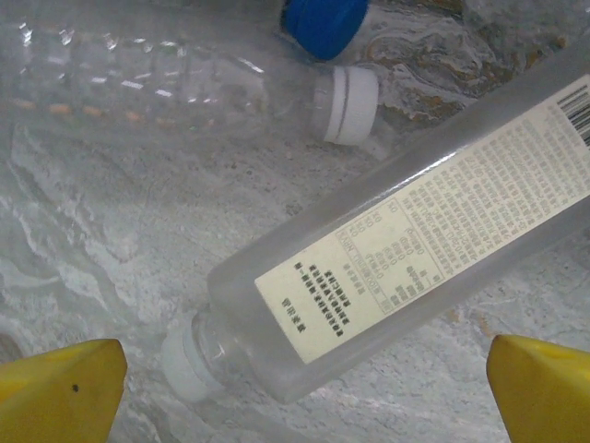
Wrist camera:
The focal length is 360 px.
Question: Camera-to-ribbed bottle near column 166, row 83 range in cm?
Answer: 13.3

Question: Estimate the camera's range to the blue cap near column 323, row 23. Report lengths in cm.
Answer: 13.8

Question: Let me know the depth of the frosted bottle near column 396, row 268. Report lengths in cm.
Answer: 11.6

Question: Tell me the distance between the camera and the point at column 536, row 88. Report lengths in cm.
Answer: 11.5

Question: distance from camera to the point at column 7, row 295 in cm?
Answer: 18.4

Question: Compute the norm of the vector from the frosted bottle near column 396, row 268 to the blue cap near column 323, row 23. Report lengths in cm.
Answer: 9.6

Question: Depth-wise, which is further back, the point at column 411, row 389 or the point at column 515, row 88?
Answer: point at column 411, row 389

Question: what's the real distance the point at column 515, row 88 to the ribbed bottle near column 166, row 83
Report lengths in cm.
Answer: 12.2

